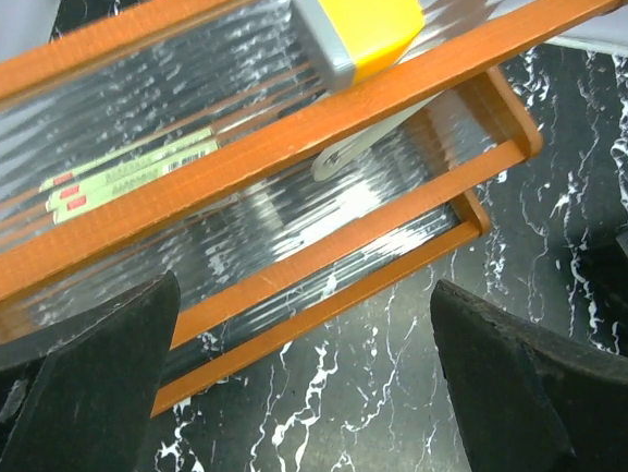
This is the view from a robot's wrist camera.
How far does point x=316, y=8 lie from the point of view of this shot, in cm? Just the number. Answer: 18.6
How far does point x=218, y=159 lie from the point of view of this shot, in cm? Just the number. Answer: 18.8
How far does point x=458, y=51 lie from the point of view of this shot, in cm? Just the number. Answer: 20.2
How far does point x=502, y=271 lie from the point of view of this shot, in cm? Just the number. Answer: 48.7
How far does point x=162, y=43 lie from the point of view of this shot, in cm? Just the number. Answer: 20.5
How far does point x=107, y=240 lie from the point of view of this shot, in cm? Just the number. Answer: 17.7
